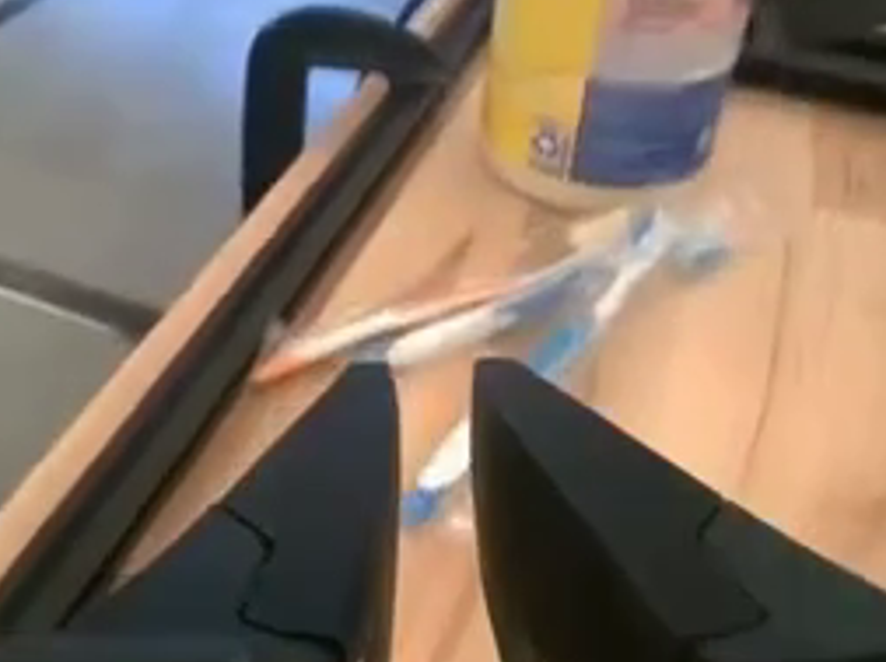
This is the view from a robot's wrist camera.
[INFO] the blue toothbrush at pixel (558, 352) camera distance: 419 millimetres
